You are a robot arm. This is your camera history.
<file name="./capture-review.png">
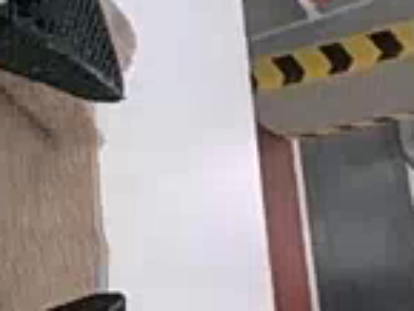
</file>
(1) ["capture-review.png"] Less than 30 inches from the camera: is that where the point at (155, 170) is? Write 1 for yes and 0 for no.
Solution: 1
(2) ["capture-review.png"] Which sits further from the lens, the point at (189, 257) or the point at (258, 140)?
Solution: the point at (258, 140)
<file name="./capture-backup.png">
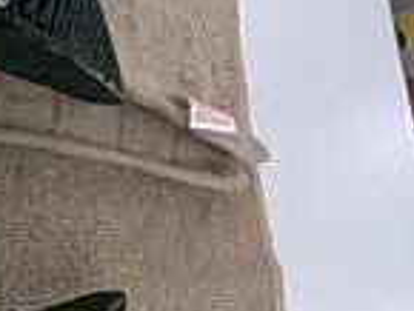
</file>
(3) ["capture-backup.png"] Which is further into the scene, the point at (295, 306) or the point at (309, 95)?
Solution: the point at (309, 95)
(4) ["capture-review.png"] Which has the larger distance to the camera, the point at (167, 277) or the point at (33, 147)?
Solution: the point at (167, 277)
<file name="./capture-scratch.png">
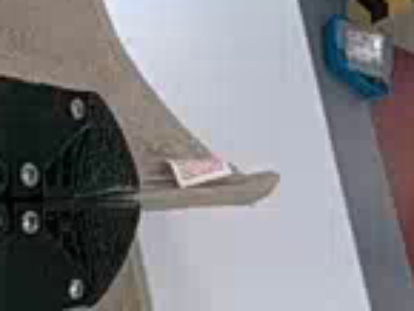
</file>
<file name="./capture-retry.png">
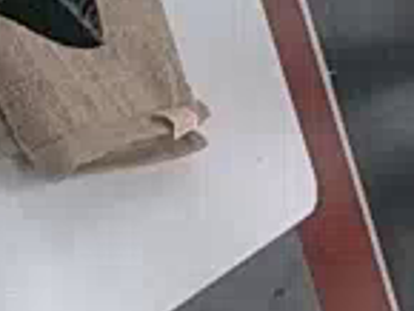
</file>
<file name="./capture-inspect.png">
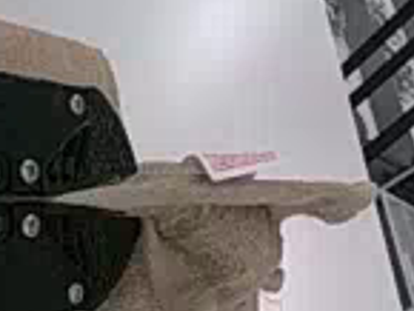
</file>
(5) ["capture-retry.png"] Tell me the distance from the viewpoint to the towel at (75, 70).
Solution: about 13.6 inches
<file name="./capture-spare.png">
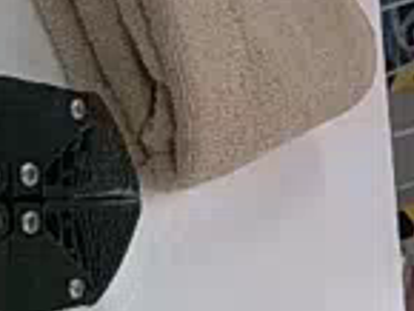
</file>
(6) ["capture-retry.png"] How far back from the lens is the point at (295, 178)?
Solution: about 23.1 inches
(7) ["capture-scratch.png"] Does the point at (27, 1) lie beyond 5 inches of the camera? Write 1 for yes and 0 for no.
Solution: 1
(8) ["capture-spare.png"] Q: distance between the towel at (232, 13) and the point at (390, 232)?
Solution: about 9.5 inches
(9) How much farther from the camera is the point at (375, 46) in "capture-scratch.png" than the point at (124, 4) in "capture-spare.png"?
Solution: 76.6 inches
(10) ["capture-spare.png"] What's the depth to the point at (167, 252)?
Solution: about 10.3 inches
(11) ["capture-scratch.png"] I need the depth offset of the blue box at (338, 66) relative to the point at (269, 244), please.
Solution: about 68.3 inches
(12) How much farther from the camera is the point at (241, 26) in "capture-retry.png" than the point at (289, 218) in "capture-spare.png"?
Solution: 9.0 inches
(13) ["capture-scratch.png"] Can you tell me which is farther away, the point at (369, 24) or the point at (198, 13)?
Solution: the point at (369, 24)
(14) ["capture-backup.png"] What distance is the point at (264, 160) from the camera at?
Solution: about 12.7 inches
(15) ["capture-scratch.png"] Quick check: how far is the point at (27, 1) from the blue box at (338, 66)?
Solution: about 75.0 inches
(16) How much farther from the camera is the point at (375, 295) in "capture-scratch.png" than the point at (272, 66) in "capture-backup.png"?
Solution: 64.6 inches
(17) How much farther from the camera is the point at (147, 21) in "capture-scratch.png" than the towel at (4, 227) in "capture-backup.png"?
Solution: 7.8 inches
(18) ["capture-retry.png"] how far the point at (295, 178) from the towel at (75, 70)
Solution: about 11.5 inches
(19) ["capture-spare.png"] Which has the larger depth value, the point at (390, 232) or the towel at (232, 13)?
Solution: the point at (390, 232)
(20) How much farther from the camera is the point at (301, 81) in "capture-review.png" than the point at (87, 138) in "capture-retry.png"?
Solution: 79.8 inches
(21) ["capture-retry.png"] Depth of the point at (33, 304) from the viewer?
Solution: about 12.4 inches
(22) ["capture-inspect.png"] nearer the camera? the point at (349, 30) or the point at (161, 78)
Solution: the point at (161, 78)
